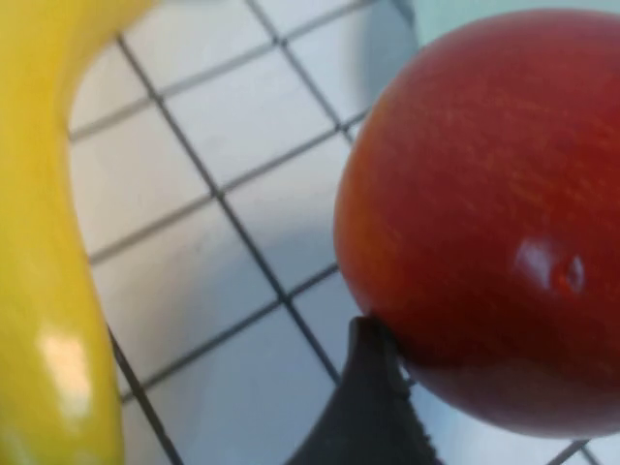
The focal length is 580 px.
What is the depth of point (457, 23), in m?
0.202
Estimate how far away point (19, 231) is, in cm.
13.4
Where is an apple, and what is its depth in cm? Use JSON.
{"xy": [484, 224], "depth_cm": 8.7}
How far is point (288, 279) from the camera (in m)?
0.169
